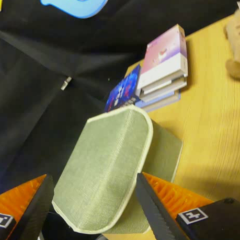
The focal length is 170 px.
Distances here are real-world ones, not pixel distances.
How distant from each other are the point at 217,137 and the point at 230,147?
0.045 m

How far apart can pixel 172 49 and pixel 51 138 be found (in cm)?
92.4

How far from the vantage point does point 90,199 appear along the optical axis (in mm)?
244

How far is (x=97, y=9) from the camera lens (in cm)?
61.8

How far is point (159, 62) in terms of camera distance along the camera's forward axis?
478 mm

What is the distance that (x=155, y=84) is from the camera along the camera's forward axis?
1.519ft

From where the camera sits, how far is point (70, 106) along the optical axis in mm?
1143

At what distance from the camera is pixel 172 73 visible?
0.407 meters

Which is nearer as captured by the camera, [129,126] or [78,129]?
[129,126]

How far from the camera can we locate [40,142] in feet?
3.307

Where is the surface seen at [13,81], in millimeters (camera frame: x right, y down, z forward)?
(-735, -301, 997)

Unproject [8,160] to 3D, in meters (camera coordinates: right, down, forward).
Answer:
(-0.685, 0.308, 0.884)

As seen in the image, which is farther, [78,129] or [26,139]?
[78,129]

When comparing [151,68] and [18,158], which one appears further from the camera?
[18,158]

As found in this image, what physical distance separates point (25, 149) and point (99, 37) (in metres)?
0.887

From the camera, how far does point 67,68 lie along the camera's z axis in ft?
3.667

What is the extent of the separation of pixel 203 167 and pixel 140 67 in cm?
47.1
